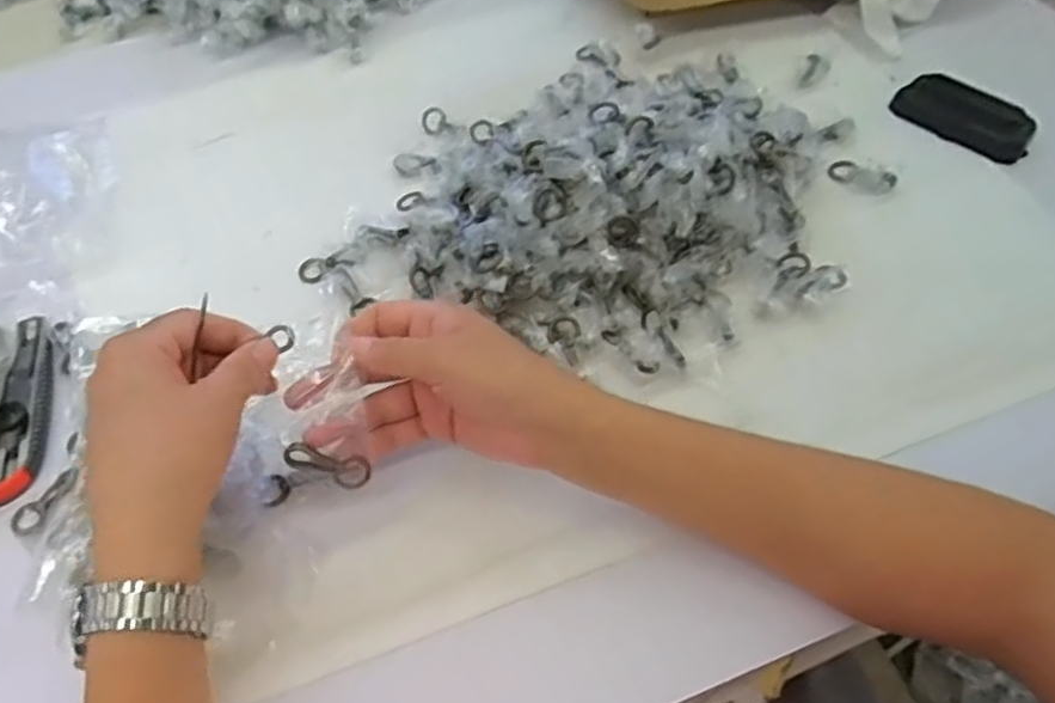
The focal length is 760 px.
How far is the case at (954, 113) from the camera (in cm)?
62.9
